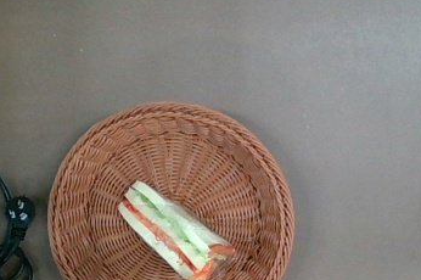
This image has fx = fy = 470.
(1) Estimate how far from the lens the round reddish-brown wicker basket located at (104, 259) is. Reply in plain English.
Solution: Its depth is about 612 mm.
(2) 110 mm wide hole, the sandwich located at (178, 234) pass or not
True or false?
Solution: true
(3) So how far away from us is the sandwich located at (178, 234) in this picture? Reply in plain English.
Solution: That's 517 mm.
